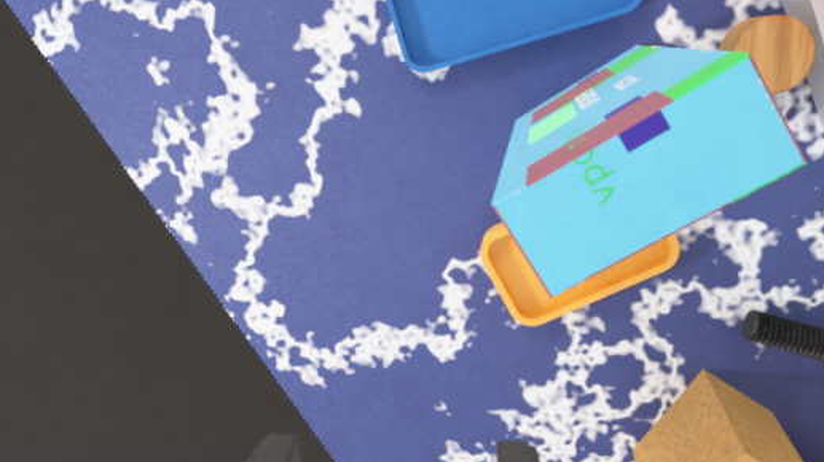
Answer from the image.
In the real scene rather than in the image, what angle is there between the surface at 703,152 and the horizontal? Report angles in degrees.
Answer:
0
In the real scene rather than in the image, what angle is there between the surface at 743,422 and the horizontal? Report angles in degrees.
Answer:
90
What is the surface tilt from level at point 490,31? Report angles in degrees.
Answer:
0
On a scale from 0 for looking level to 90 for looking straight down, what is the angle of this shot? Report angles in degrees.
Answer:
70
